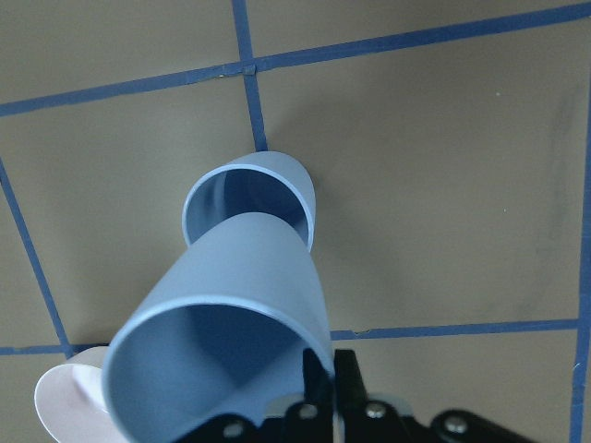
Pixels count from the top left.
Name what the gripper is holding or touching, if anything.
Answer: A light blue cup
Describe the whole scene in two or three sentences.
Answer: A dark gripper at the bottom edge holds a light blue cup above a tan surface crossed by blue lines. Another light blue cup is partly hidden behind the held one, and a pale pink cup-like object is at the lower left.
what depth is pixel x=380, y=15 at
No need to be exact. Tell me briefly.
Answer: Judging by eye, pixel x=380, y=15 is 0.30 m from the camera.
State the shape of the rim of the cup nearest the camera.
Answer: The rim is round, appearing as an oval from this angle.
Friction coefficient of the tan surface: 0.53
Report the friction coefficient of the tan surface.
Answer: The friction coefficient of the tan surface is 0.53.
